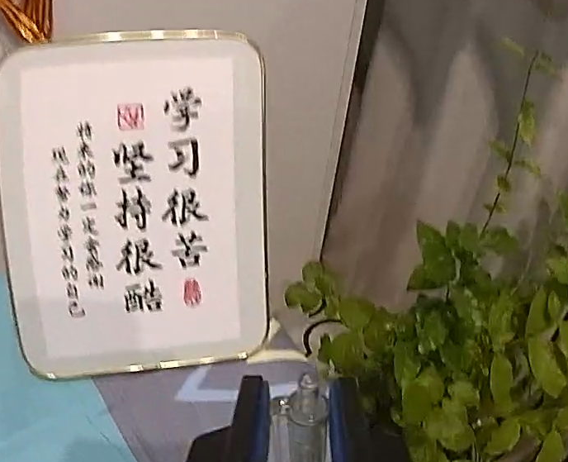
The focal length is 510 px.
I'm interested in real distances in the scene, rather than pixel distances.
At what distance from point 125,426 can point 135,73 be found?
0.243m

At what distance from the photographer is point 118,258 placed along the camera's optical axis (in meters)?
0.343

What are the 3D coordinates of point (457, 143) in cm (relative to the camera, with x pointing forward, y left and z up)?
(74.3, -26.6, 13.8)

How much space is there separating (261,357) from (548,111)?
480 mm

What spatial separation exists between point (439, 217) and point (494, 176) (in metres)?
0.120

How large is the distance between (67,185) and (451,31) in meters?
0.612

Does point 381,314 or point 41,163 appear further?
point 381,314

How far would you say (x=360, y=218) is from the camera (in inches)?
39.45

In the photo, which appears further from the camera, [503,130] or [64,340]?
[503,130]

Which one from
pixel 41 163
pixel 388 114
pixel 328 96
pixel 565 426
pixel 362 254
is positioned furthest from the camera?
pixel 362 254

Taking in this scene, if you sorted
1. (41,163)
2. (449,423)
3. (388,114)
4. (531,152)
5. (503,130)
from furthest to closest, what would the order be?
(388,114) > (503,130) > (531,152) > (449,423) > (41,163)

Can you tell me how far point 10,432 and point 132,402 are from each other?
96mm

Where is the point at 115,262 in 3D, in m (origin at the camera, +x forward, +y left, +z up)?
(0.343, 0.119, -0.021)

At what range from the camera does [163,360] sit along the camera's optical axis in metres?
0.365

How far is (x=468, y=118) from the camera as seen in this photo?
71.7 cm

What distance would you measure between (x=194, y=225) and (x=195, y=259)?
0.083 ft

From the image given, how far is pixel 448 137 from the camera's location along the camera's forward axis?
2.444 ft

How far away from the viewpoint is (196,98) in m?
0.339

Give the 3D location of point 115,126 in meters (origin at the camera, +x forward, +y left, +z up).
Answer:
(0.326, 0.114, 0.072)

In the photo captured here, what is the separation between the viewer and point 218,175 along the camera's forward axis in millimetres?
354

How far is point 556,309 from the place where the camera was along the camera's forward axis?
55.0 centimetres

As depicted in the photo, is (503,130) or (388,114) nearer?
(503,130)

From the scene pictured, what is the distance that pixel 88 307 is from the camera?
1.123 ft
